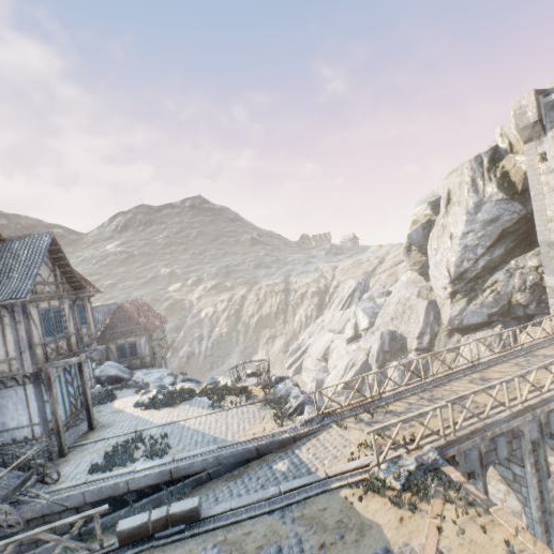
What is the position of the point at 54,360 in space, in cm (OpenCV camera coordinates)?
(-1008, 382, 1630)

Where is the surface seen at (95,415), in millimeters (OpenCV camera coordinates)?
(-10316, 7959, 20428)

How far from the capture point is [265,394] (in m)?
18.0

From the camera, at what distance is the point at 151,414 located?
61.7 ft

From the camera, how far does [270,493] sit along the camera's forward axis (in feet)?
32.4

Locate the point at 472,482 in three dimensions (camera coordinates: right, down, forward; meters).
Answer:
(5.42, 5.70, 9.21)

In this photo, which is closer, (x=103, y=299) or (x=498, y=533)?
(x=498, y=533)

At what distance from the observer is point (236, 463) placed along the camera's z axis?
12967 millimetres

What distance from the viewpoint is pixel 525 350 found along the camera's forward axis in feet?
56.3

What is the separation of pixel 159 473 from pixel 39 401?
6.79 meters

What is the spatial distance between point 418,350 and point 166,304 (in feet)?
180

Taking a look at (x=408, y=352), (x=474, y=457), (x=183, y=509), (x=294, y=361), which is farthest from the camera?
(x=294, y=361)

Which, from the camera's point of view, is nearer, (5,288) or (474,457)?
(474,457)

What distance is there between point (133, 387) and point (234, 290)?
175ft

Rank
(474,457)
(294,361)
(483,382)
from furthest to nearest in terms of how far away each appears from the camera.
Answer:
(294,361), (483,382), (474,457)

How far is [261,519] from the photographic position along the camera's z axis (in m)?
9.12

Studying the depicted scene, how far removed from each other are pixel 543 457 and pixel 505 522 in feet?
21.4

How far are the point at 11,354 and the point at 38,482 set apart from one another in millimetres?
5112

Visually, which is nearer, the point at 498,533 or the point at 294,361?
the point at 498,533

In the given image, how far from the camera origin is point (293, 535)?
8.35 metres

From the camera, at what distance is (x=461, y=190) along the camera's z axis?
2830cm

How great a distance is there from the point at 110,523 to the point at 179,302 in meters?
63.4

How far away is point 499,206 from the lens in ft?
81.4
